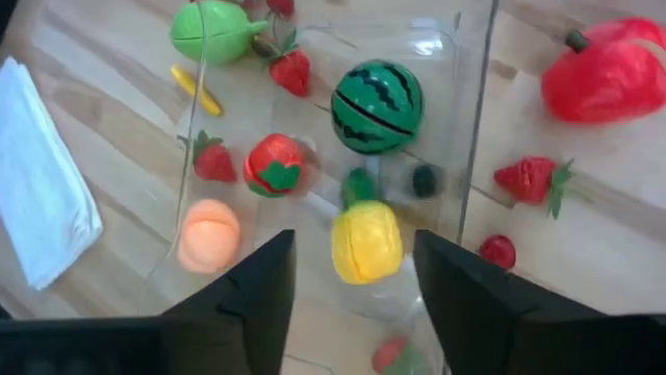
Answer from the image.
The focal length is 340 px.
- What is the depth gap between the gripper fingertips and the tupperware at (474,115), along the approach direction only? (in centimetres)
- 15.0 cm.
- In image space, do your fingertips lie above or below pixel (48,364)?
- Above.
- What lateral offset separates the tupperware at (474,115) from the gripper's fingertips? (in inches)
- 3.6 in to the right.
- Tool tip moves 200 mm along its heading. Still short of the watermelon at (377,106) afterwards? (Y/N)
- N.
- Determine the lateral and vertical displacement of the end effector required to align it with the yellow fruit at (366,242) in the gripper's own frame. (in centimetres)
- 1.2 cm to the right, 5.3 cm down.
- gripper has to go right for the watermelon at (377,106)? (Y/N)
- Y.
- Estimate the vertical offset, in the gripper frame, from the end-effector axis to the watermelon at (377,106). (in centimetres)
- 3.0 cm up.
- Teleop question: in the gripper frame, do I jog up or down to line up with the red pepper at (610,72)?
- Up.
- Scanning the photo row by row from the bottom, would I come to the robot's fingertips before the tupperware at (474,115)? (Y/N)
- Y.
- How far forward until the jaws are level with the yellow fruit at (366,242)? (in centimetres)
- 9.4 cm.
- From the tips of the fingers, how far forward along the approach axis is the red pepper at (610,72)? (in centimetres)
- 9.1 cm.
